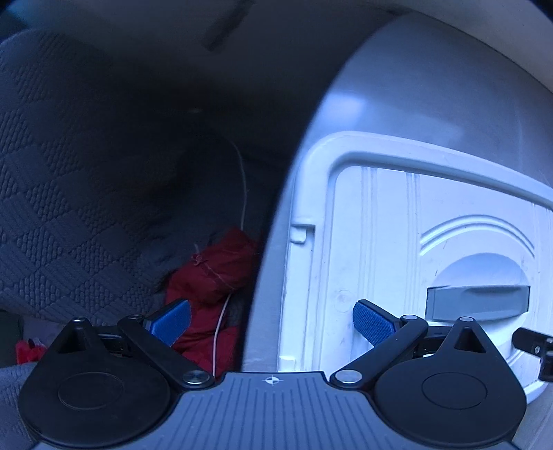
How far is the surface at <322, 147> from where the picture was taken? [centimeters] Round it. 15 centimeters.
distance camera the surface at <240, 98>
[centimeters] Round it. 46 centimeters.
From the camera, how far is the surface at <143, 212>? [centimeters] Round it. 42 centimeters.
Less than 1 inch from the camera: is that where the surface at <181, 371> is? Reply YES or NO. NO.
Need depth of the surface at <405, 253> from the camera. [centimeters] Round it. 16 centimeters.
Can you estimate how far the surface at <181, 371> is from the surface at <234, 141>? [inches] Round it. 20 inches.
